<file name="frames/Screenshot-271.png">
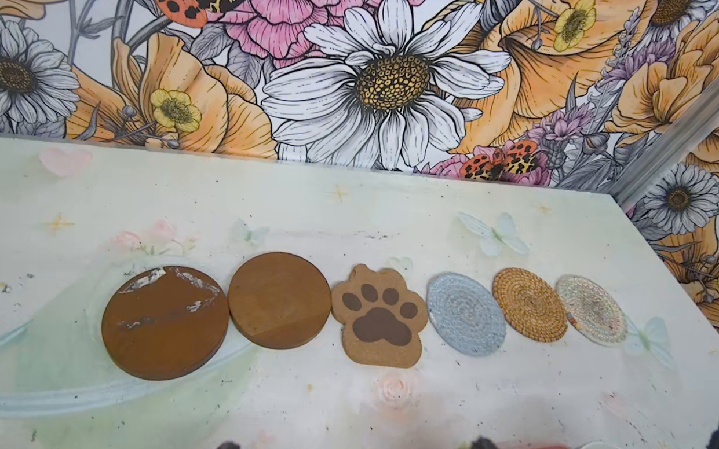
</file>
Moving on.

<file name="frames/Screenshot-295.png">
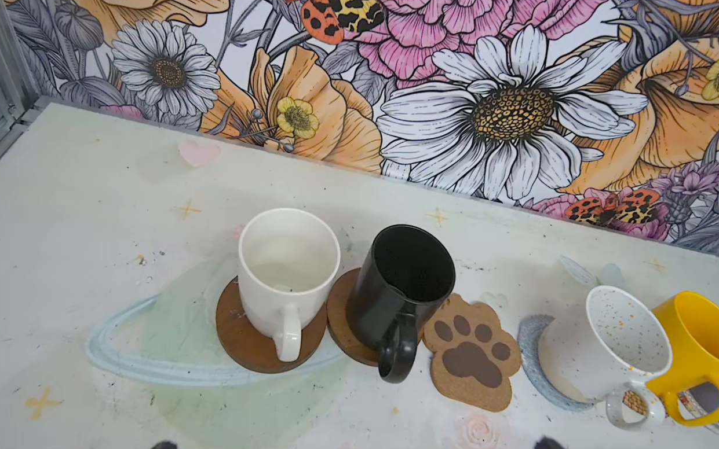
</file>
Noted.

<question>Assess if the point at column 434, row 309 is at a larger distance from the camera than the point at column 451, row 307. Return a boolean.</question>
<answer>false</answer>
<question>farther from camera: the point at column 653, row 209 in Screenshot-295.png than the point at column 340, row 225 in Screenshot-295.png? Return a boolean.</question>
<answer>true</answer>
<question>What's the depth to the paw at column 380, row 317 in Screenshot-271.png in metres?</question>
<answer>about 0.442 metres</answer>
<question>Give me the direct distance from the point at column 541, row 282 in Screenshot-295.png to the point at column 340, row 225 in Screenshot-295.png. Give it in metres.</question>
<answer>about 0.284 metres</answer>
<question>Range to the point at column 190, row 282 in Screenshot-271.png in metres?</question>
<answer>about 0.397 metres</answer>
